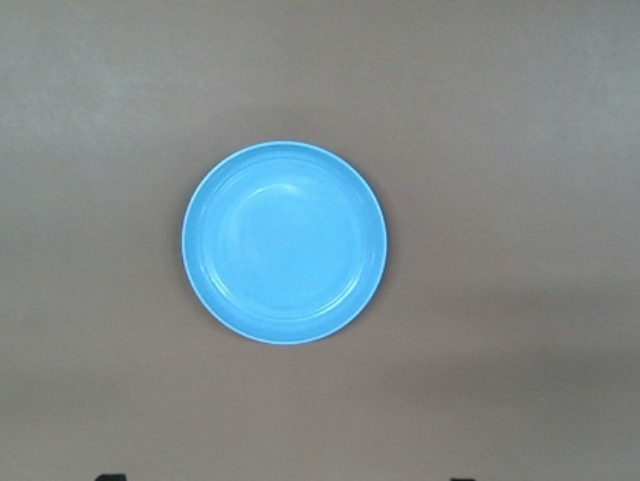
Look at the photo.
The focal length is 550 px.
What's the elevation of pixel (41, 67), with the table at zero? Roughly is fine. ~0 inches
